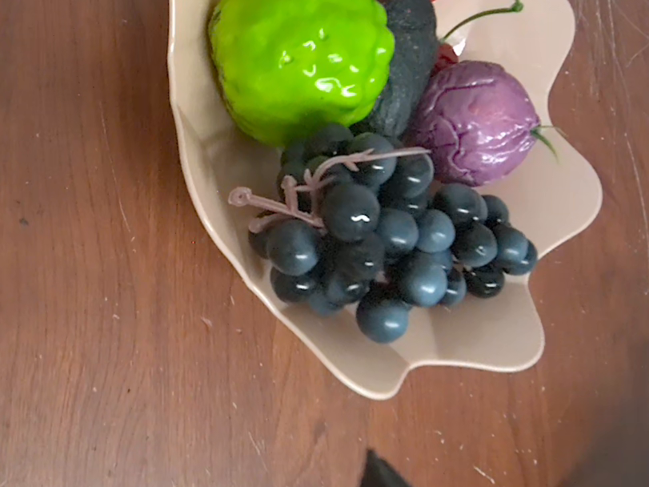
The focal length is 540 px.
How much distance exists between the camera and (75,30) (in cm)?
22.6

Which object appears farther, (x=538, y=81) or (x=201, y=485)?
(x=538, y=81)

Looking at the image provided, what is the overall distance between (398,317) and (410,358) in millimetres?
43

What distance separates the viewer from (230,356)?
10.59 inches

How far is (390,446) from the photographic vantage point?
32.7cm

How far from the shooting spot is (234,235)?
0.216 meters

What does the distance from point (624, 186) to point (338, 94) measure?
0.337 m

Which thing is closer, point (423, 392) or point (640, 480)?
point (423, 392)

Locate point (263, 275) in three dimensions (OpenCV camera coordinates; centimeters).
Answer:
(-2.6, 1.2, 22.6)

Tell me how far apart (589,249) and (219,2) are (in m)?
0.332

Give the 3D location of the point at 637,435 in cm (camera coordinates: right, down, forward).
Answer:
(20.4, 11.9, 46.4)

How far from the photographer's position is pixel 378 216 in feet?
0.669

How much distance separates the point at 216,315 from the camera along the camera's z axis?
0.265 meters

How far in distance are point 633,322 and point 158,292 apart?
1.221 feet

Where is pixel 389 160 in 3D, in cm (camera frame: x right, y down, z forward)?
(2.2, -3.0, 21.5)

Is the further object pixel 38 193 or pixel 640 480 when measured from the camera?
pixel 640 480

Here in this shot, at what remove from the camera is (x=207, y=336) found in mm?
262

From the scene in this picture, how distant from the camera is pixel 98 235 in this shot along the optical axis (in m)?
0.230

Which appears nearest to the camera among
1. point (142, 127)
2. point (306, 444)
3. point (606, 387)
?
point (142, 127)

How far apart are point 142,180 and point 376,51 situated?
0.386 ft

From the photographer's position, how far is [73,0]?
226 millimetres

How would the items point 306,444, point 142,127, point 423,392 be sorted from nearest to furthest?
point 142,127 → point 306,444 → point 423,392

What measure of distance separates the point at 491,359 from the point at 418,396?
0.074 metres
